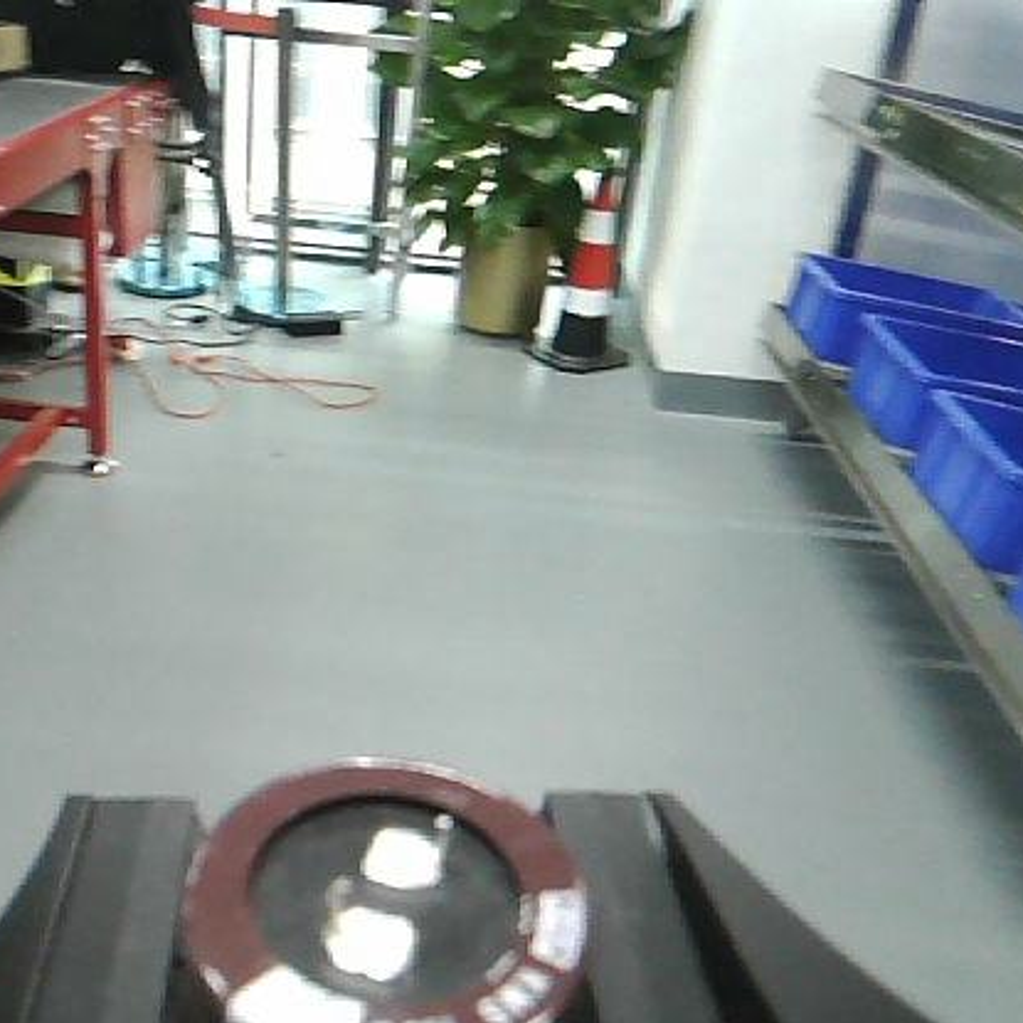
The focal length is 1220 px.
Question: Could a parallel gripper set to 0.4m close around the gold pot?
[a] Yes
[b] No
Answer: [a]

Question: What's the z-distance of the potted plant from the camera?
[a] 1.5m
[b] 0.7m
[c] 7.0m
[d] 3.2m
Answer: [d]

Question: Who is nearer to the camera, the gold pot or the cylindrical capacitor?
[a] the cylindrical capacitor
[b] the gold pot
Answer: [a]

Question: camera to the striped traffic cone distance pls
[a] 3.4m
[b] 1.6m
Answer: [a]

